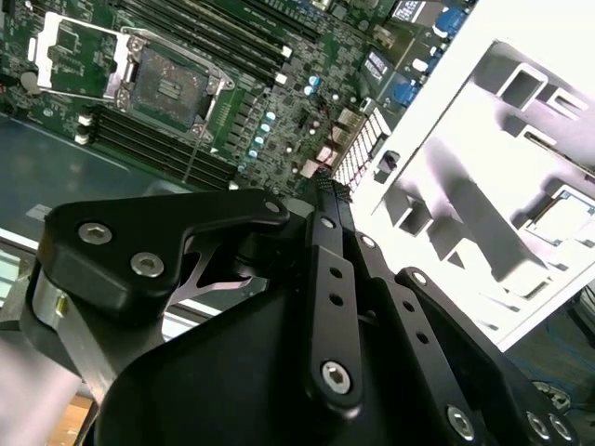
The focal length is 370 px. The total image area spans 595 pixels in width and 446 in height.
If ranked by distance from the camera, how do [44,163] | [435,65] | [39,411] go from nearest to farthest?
[435,65]
[44,163]
[39,411]

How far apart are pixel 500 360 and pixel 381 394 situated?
39 mm

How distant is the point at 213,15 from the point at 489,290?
17.34 inches

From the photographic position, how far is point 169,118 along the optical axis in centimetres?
34.4

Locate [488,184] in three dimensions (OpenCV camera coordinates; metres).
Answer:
(0.201, -0.038, 0.384)

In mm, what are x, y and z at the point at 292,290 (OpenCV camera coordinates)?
(-1, 17, 91)

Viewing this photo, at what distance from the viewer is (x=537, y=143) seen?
1.108 feet

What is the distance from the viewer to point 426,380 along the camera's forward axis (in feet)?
0.230

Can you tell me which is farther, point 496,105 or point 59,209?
point 496,105

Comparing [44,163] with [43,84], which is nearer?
[43,84]

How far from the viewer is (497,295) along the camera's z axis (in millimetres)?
473

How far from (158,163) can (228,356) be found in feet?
1.108

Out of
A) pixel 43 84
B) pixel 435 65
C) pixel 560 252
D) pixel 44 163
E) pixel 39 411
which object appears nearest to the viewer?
pixel 435 65

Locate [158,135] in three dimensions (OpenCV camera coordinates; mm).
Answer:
(-132, -83, 353)

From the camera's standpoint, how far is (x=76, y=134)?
341mm

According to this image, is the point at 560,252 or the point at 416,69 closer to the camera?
the point at 416,69

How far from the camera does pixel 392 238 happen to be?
431 mm

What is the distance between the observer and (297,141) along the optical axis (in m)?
0.353

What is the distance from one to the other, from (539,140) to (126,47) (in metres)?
0.376

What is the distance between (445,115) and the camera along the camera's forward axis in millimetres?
350

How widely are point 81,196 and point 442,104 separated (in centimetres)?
28.7

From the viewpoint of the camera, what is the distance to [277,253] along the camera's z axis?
0.361 ft
